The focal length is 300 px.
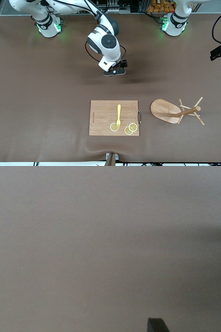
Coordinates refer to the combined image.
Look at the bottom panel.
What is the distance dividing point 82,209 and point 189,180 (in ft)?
0.71

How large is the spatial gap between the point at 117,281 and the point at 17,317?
0.24 m

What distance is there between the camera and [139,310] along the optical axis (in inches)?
26.43

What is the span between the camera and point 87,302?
2.168 feet

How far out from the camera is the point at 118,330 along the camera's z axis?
686 millimetres

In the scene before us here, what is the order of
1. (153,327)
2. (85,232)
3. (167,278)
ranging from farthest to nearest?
(167,278) > (85,232) > (153,327)

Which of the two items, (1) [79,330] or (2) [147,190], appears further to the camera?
(1) [79,330]

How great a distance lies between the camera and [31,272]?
2.073 ft

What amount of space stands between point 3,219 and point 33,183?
0.10m

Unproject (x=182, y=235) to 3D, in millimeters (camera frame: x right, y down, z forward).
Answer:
(144, -29, 617)

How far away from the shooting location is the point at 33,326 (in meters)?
0.68

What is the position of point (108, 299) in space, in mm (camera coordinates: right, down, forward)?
(-6, 109, 660)

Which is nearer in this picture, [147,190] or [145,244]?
[147,190]

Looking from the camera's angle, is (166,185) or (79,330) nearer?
(166,185)

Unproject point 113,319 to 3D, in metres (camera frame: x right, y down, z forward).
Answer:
(0.006, 0.154, 0.677)

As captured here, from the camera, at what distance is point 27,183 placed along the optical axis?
0.57 meters

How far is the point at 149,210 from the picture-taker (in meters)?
0.60

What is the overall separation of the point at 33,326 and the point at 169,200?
0.41 metres

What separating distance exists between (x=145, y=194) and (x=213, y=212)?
0.452 ft

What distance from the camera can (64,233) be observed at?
606 millimetres

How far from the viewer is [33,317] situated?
26.35 inches

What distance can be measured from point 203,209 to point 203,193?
0.03m

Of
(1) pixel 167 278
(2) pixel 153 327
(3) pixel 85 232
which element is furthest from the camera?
(1) pixel 167 278
